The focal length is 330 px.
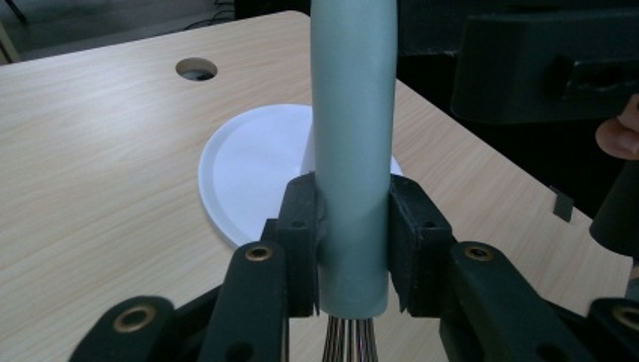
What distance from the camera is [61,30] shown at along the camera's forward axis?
136.4 cm

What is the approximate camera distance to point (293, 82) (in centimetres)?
43.5

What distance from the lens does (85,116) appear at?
1.059 ft

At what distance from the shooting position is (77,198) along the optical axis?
0.884 ft

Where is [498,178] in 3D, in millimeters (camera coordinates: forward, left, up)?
(403, -221, 3)

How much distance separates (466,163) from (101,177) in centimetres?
39.5

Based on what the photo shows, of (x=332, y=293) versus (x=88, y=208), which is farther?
(x=88, y=208)

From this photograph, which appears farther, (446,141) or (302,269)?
(446,141)

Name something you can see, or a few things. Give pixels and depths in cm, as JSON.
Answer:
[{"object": "handle", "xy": [351, 151], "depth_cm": 8.0}]

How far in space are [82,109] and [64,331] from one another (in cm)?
21.9

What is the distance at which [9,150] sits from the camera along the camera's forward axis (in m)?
0.283

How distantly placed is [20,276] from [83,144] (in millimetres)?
128

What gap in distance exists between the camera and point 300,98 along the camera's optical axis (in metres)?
0.417

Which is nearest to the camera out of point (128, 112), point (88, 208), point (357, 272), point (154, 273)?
point (357, 272)

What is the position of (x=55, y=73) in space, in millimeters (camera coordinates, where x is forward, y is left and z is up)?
(351, 286, 117)

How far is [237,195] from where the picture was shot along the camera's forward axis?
0.292 metres

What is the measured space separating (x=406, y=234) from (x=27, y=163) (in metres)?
0.339

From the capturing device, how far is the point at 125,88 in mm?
360
